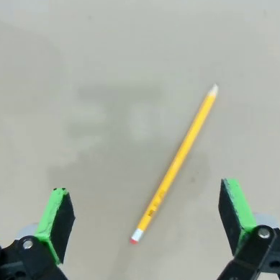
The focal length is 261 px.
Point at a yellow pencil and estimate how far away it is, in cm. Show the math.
Position in the image: (175, 163)
Edge pixels: (133, 243), (217, 86)
Apparent size = √((217 - 133)² + (243 - 86)²) = 178 px
True size ≈ 18.8 cm
Distance = focal length · true size / apparent size = 261 · 18.8 / 178 = 27.6 cm
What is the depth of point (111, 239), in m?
0.256
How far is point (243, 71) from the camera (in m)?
0.265
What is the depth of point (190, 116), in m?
0.259
